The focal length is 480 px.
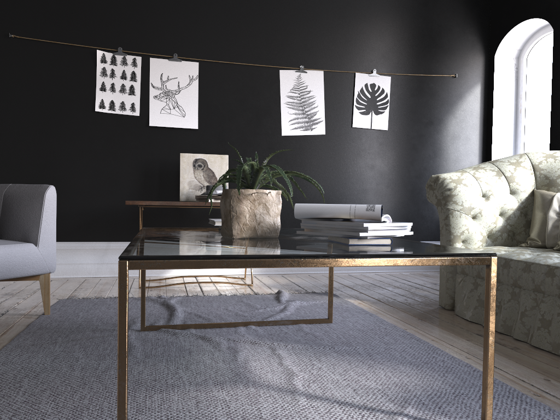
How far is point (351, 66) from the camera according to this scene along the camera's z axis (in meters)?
5.06

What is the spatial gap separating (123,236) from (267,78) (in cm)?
209

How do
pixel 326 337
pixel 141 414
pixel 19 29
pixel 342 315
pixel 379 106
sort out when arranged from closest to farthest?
1. pixel 141 414
2. pixel 326 337
3. pixel 342 315
4. pixel 19 29
5. pixel 379 106

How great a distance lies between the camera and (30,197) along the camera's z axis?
295 cm

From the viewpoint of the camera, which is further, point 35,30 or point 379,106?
point 379,106

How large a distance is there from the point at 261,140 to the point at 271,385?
333 centimetres

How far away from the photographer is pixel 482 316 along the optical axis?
292cm

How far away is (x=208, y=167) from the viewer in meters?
4.45

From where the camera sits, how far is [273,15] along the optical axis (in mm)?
4849

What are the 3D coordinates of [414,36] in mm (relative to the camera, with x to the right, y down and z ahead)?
(1446, -1969, 5223)

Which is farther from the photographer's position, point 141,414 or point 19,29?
point 19,29

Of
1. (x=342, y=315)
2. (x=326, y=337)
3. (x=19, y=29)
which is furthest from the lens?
(x=19, y=29)

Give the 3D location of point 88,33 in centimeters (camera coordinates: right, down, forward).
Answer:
(-176, -171, 445)

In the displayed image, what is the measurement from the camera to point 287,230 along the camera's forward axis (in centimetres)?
256

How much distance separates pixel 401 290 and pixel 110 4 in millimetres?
3681

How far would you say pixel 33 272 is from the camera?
112 inches

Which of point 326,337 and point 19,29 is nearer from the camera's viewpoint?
point 326,337

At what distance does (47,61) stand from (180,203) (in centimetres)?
189

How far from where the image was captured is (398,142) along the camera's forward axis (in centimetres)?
522

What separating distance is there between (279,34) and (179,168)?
5.52 feet

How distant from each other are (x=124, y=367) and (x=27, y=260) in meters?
1.92

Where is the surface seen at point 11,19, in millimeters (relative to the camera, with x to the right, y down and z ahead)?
(-2381, -1769, 4294)

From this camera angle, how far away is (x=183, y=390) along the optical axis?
1795mm
